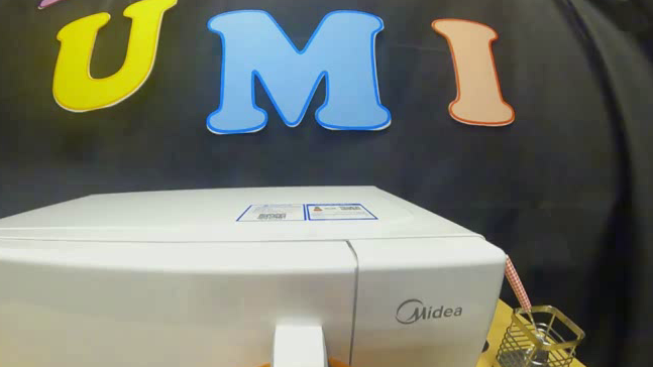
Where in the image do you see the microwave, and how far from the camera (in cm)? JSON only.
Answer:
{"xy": [212, 306], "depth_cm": 11.6}

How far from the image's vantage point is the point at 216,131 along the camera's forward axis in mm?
574

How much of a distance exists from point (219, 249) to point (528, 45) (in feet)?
2.558

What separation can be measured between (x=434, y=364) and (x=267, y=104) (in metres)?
0.544

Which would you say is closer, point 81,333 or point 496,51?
point 81,333

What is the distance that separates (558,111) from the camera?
558 millimetres

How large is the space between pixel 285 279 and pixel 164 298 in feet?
0.170

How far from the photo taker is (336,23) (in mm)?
582

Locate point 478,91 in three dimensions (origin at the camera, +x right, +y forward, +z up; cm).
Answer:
(30.0, 58.7, 22.1)

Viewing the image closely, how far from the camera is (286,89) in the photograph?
578mm

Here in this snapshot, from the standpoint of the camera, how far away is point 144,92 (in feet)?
1.857

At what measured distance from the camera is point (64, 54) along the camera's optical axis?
550 millimetres

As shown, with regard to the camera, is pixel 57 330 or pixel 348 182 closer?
pixel 57 330

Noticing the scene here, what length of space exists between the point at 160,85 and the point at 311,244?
59.2cm

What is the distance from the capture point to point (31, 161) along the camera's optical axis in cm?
54.5

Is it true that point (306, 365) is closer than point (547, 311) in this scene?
Yes

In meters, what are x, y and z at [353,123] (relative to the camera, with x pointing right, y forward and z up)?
(0.049, 0.583, 0.125)

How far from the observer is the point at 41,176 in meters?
0.549

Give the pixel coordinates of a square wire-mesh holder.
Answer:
(538, 351)

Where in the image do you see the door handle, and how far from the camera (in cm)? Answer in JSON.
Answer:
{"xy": [299, 366], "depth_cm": 9.9}
